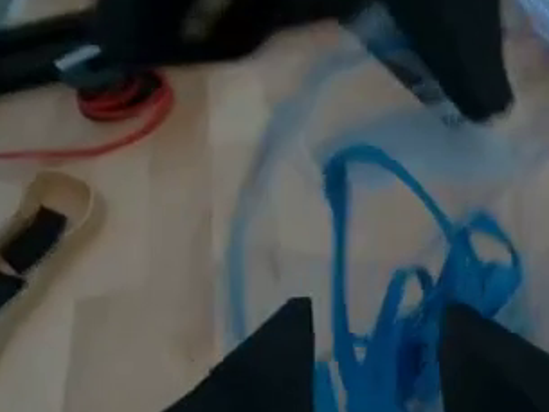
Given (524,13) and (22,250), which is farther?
(22,250)

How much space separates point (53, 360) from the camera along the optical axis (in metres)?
0.334

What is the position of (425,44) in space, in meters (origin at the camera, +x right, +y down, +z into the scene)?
(0.032, -0.034, 0.121)

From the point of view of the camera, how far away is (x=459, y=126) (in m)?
0.129

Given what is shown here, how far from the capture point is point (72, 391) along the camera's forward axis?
318 mm

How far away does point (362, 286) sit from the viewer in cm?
31.8

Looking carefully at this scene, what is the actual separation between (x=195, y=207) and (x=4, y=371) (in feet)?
0.476

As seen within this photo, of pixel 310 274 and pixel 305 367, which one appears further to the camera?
pixel 310 274

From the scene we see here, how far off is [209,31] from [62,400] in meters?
0.221

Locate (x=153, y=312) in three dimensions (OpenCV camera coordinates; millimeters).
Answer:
(-68, 61, 339)

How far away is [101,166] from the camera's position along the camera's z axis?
0.431 metres

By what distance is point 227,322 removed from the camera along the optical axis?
324 millimetres

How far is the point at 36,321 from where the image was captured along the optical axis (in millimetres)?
354

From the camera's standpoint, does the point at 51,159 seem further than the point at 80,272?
Yes

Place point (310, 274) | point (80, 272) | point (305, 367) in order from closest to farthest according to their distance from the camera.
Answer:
point (305, 367) → point (310, 274) → point (80, 272)

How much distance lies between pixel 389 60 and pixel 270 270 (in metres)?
0.221

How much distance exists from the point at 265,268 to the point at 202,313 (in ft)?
0.144

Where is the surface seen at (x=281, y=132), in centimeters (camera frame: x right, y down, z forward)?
(0.6, -5.1, 41.4)

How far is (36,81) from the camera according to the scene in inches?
20.23

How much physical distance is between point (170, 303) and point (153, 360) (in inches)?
1.41

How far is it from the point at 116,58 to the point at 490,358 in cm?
15.0

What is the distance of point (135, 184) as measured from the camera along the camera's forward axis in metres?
0.412

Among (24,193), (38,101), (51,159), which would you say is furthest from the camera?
(38,101)
